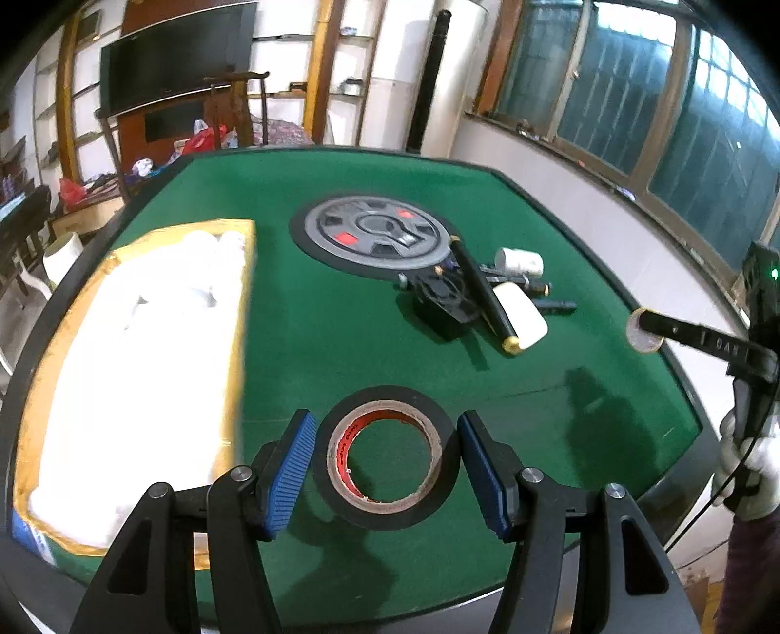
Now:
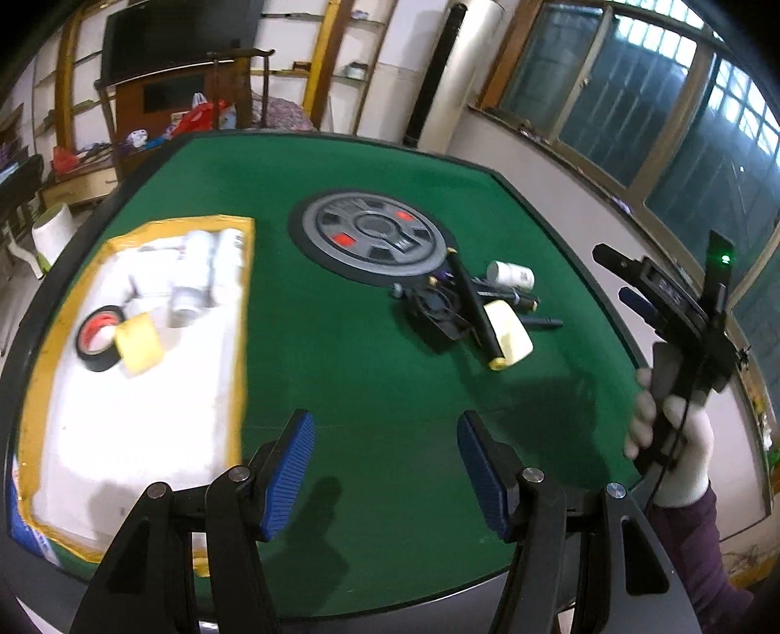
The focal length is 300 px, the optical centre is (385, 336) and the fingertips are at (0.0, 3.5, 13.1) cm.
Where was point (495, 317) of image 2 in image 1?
[505, 299]
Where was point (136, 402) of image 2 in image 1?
[137, 399]
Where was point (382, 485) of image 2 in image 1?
[394, 479]
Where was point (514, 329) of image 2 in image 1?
[526, 310]
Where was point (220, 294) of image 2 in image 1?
[222, 293]
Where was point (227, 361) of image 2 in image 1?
[229, 355]
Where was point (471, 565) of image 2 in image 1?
[490, 569]
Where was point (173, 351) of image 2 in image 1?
[175, 349]
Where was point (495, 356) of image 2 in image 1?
[507, 335]
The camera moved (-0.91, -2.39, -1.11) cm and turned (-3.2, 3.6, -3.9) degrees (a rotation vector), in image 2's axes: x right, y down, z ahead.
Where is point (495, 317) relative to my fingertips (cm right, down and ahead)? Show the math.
Same point in image 1: (505, 299)
Lens distortion: small
With the camera's turn undone = (505, 299) rotated by (3.2, -3.6, 3.9) degrees = (487, 290)
Disparity in y = 290 - 317 = -27 px
Pixels from centre = 290 - 336 = -46 px
Depth = (focal length × move down - pixels from centre × move ahead) / disparity = (300 × (-2.39) - (-46) × (-1.11)) / (-27) = (-717 - 51.06) / (-27) = -768.06 / (-27) = 28.4 cm
Right of the camera ≈ 11.0 cm
Down from the camera ≈ -1.9 cm
From the fingertips = (right, down, depth) - fingertips = (11.0, -1.9, 28.4) - (0.0, 3.5, 13.1) = (11.0, -5.4, 15.3) cm
Would closing now pinch that exact spot? no
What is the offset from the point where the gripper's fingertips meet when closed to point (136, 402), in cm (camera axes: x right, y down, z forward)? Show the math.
Same point in image 1: (137, 399)
Lens distortion: too large to triangulate
Estimated depth ≈ 16.2 cm
Right of the camera ≈ -18.6 cm
Down from the camera ≈ 4.9 cm
From the fingertips = (right, down, depth) - fingertips = (-18.6, 4.9, 16.2) - (0.0, 3.5, 13.1) = (-18.6, 1.4, 3.1) cm
Would closing now pinch that exact spot? no
